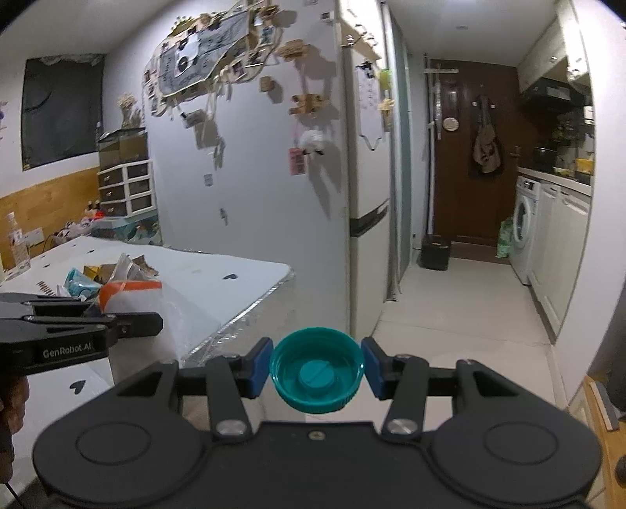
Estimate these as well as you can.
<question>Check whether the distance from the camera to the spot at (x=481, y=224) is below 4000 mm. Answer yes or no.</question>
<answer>Yes</answer>
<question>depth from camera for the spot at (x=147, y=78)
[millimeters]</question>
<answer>1157</answer>
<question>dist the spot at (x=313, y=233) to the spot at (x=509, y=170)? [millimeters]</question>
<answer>2412</answer>
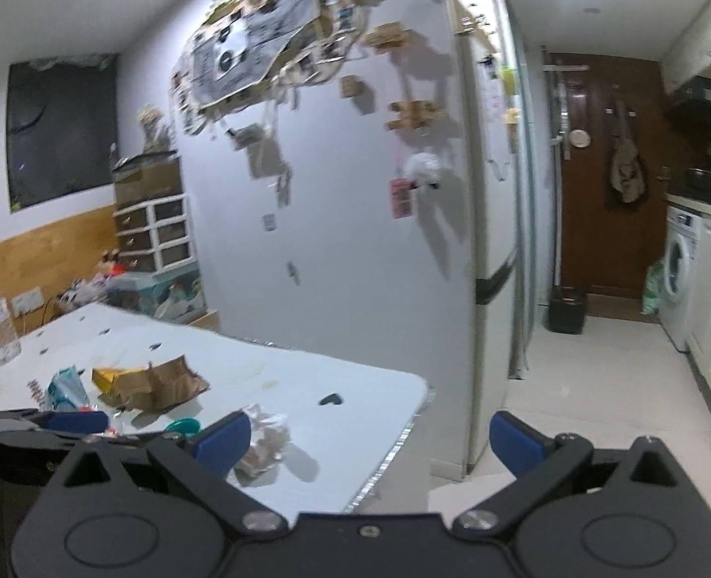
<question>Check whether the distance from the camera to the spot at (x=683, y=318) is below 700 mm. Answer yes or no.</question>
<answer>No</answer>
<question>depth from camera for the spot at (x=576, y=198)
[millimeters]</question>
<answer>2380</answer>
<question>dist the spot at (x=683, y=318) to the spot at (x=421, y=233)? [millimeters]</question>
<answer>1898</answer>
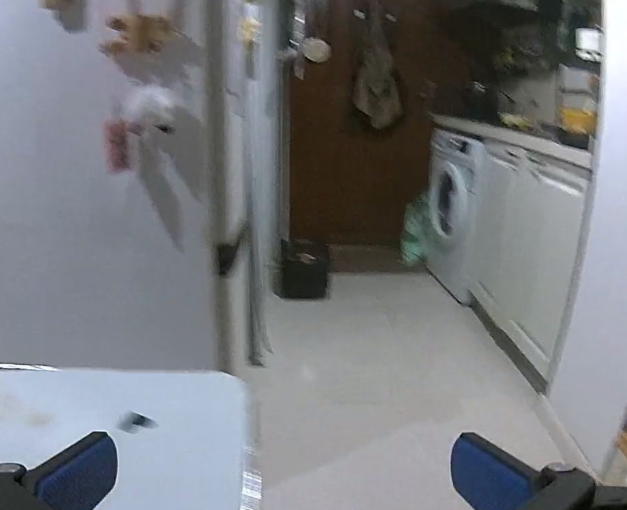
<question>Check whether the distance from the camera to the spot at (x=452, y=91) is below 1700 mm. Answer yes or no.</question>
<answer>No</answer>
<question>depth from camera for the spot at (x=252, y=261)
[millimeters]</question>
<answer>1751</answer>
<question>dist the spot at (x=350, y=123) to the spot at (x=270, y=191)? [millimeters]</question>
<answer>654</answer>
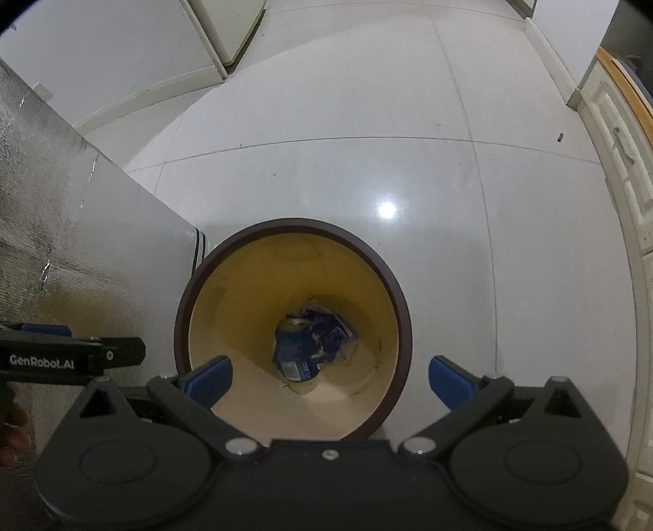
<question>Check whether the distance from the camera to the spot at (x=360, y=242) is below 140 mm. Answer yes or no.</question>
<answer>No</answer>
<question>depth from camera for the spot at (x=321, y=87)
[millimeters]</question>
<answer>691</answer>
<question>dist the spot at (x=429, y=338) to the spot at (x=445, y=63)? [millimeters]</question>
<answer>763</answer>
